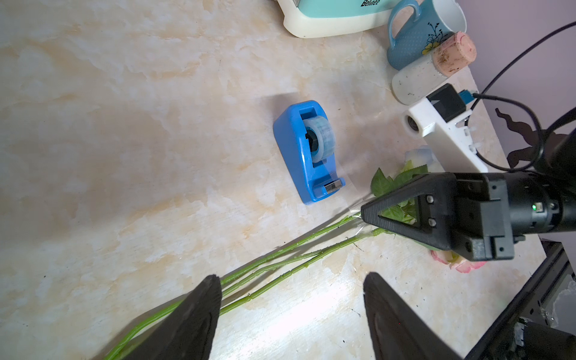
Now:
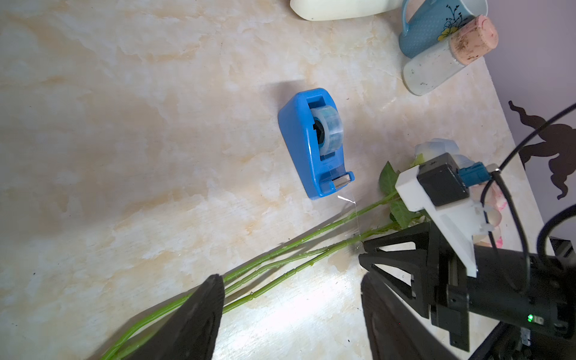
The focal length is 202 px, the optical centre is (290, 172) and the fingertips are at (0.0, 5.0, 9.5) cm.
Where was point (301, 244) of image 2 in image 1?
[296, 248]
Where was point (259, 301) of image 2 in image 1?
[256, 302]
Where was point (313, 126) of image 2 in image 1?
[305, 135]
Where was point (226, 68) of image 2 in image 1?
[224, 83]
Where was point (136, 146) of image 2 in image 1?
[141, 156]
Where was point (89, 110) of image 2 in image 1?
[98, 123]
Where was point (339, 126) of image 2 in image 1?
[331, 135]
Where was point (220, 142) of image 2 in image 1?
[218, 152]
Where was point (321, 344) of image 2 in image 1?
[317, 345]
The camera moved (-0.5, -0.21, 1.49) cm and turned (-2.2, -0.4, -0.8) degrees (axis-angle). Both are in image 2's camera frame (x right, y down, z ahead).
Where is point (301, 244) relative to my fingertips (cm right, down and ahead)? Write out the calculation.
In image 1: (296, 248)
Lens distortion: small
Without the rotation = (296, 248) rotated by (2.2, 0.4, 0.8) degrees = (296, 239)
Disparity in x = 296 - 301 = -5 px, too small to triangulate
Depth ~ 24.4 cm
Right of the camera ~ 1.3 cm
Down from the camera ~ 8.2 cm
From the fingertips = (right, down, depth) - fingertips = (1.3, 8.2, 24.4) - (0.0, 5.0, 9.5) = (1.3, 3.2, 14.9) cm
Would closing now pinch that exact spot? no
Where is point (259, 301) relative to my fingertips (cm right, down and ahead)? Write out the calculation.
In image 1: (256, 302)
Lens distortion: small
Without the rotation = (256, 302) rotated by (2.2, 0.4, 0.8) degrees = (257, 291)
Disparity in y = 291 - 301 = -10 px
Pixels from centre = 291 - 172 = 119 px
Depth = (focal length * move down - pixels from centre * move ahead) / disparity = (202 * (-0.21) - 119 * 1.49) / (-10) = (-42.42 - 177.31) / (-10) = -219.73 / (-10) = 22.0 cm
Right of the camera ~ -3.4 cm
Down from the camera ~ 13.2 cm
From the fingertips = (right, down, depth) - fingertips = (-3.4, 13.2, 22.0) - (0.0, 5.0, 9.5) = (-3.4, 8.2, 12.5) cm
Would closing now pinch that exact spot? no
